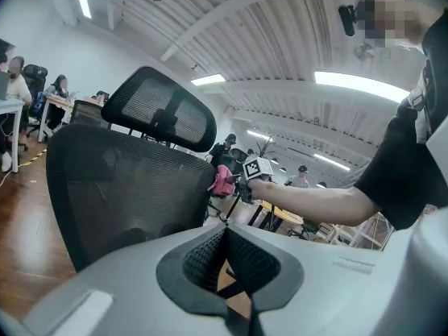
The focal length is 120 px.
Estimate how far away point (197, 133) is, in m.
0.41
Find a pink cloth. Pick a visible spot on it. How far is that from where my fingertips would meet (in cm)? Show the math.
Where the fingertips would meet: pixel (233, 223), depth ~ 11.0 cm
Pink cloth: pixel (221, 188), depth ~ 51.1 cm
Forward = object depth - fingertip depth = 51.1 - 11.0 = 40.1 cm
Right of the fingertips ~ -2.0 cm
Down from the fingertips ~ 3.5 cm
Straight-line distance = sqrt(forward**2 + right**2 + down**2) = sqrt(40.1**2 + (-2.0)**2 + 3.5**2) = 40.3 cm
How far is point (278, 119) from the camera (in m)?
3.52
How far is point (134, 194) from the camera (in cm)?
27.1
